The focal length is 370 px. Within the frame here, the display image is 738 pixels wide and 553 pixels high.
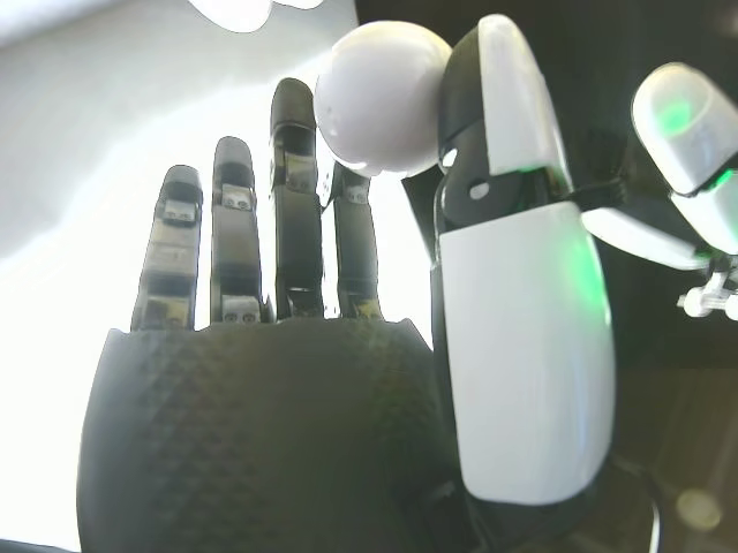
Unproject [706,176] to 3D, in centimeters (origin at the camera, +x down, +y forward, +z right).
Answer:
(-5.8, 18.3, 17.5)

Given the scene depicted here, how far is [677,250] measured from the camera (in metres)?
0.237

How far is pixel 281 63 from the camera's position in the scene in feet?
1.315

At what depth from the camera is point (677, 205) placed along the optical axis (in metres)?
0.207

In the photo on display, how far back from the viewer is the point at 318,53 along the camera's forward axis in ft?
1.387

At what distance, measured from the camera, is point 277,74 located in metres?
0.399

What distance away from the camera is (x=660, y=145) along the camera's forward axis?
18.4cm

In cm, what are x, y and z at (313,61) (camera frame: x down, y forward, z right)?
(-26.4, 42.0, -7.0)

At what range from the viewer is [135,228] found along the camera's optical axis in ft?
1.142

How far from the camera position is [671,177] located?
19.3cm

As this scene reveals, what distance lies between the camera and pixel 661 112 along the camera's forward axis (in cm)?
17.8
